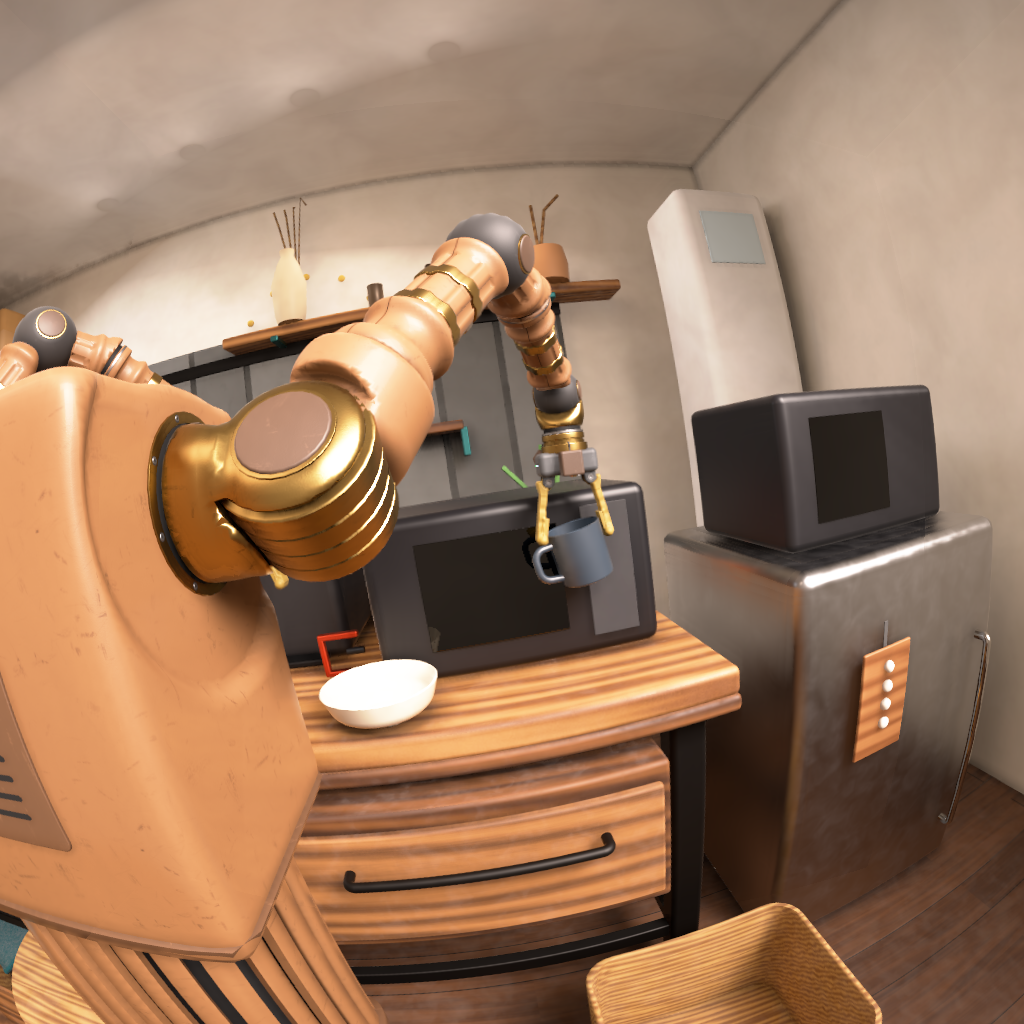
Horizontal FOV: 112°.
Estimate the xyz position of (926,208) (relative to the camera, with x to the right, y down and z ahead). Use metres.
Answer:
(1.286, -0.942, 1.075)

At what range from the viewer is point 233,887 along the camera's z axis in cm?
21.4

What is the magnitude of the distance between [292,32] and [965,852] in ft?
10.36

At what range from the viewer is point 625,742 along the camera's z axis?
2.362ft

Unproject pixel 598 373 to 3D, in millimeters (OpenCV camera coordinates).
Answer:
(409, -655, 2406)

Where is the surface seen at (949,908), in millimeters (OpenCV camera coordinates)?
(1081, 980, 700)

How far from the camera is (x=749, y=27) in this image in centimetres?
120.1

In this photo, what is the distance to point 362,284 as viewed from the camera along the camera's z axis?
2.25 m

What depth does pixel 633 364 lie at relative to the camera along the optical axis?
7.944 feet

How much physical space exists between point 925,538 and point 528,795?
860 millimetres

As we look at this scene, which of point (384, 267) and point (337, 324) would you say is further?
point (384, 267)

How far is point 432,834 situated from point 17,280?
3.38 metres

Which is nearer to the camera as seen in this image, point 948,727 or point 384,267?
point 948,727

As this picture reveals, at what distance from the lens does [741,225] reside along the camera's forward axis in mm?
1761

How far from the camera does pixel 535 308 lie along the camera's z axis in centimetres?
57.1

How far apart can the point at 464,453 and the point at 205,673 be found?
1893mm

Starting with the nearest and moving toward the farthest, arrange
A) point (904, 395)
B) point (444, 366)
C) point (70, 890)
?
point (70, 890) → point (444, 366) → point (904, 395)

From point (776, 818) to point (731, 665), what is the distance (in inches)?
17.98

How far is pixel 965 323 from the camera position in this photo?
1.08m

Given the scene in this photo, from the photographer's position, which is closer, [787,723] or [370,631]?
[787,723]

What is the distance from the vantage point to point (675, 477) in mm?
2490

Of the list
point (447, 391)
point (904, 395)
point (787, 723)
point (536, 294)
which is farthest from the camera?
point (447, 391)

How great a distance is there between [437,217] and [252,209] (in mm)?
973
